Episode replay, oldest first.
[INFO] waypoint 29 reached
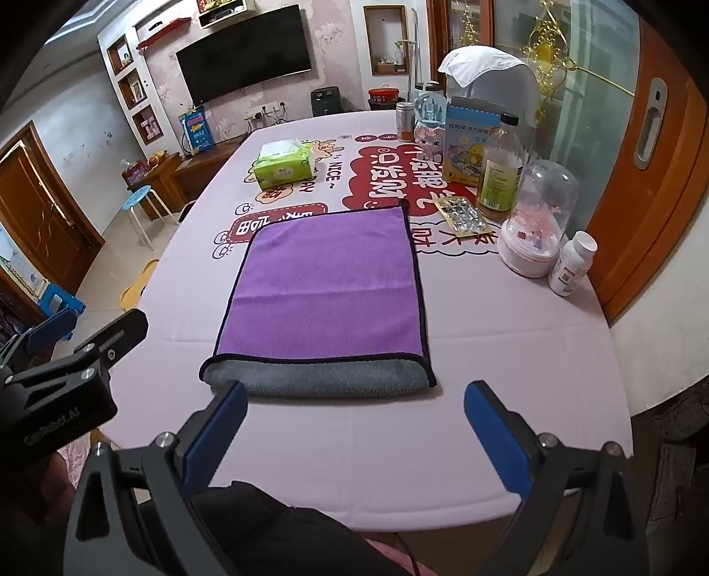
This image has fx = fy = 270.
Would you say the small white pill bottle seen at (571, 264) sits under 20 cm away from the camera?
no
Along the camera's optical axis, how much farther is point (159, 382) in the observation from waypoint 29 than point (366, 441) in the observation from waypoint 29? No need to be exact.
Depth difference is 7 cm.
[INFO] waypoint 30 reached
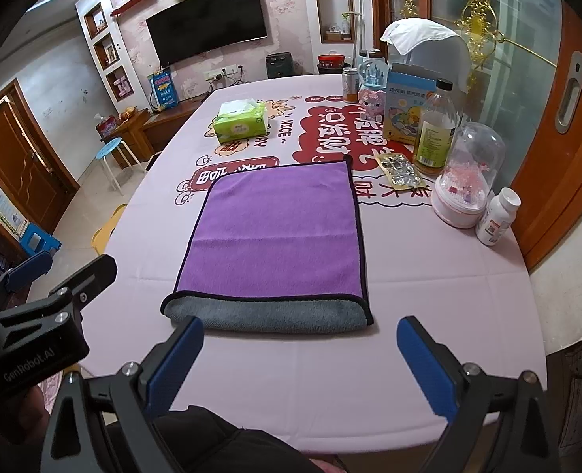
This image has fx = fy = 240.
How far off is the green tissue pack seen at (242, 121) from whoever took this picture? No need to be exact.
Maybe 56 cm.
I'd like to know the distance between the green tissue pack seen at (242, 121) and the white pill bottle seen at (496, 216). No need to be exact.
Roughly 59 cm in a straight line.
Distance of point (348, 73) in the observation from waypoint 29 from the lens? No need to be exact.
The camera is 156 cm from point (348, 73) in the observation from waypoint 29.
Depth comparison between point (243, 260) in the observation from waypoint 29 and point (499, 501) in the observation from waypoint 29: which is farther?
That's point (243, 260) in the observation from waypoint 29.
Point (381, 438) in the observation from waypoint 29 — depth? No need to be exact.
Roughly 28 cm from the viewpoint.
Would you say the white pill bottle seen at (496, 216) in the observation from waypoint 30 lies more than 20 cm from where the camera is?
yes
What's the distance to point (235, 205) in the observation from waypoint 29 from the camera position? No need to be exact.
The depth is 58 cm.
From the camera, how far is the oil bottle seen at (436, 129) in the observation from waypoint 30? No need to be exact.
About 35 cm from the camera.
